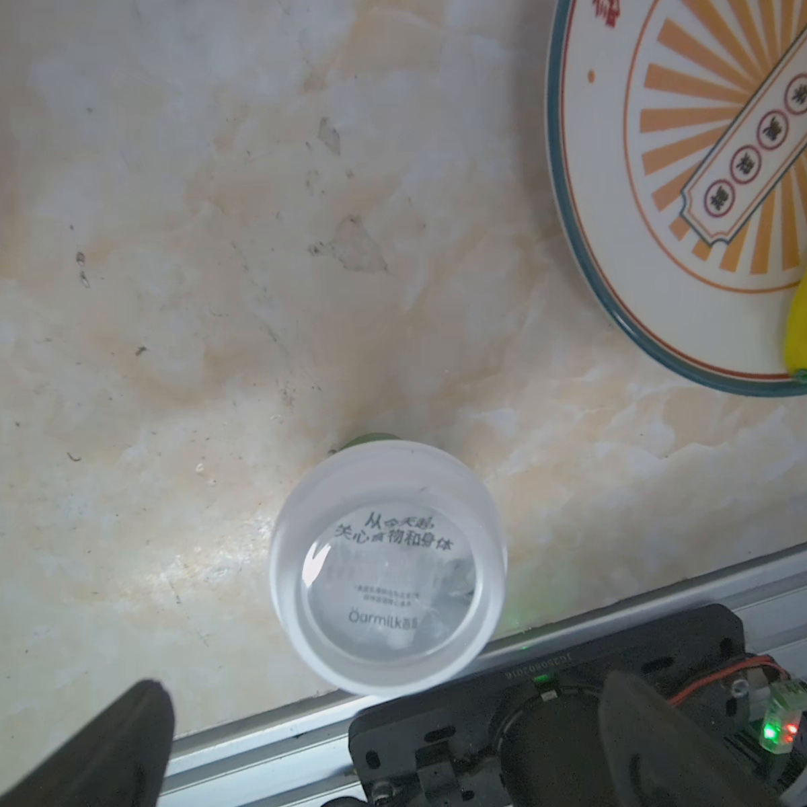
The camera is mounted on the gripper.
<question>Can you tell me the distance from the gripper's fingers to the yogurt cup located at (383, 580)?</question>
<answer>Roughly 1.2 inches.</answer>
